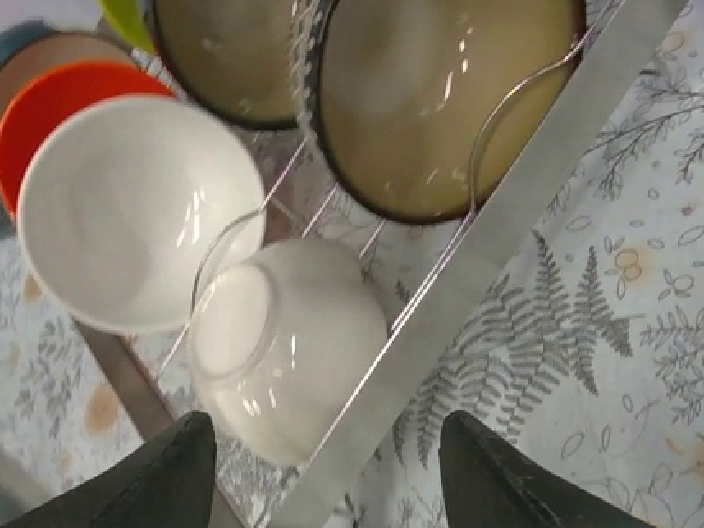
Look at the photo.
What advance is still needed to bring the fingertips level with the white bowl at (284, 341) (millimeters)? No need to be exact. Use a full sentence. -> The remaining forward travel before the fingers are even with the white bowl at (284, 341) is 90 millimeters.
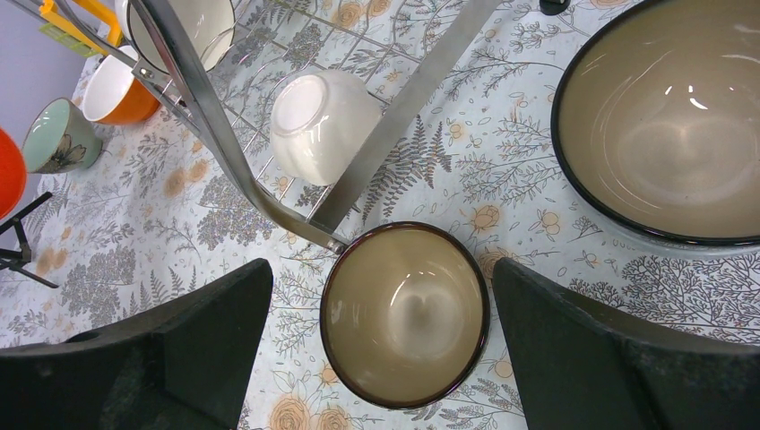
What advance is still needed to bring the fingertips level with the larger brown bowl at (664, 116) (millimeters)? No need to be exact. Use a full sentence. -> The remaining forward travel before the fingers are even with the larger brown bowl at (664, 116) is 99 millimeters.
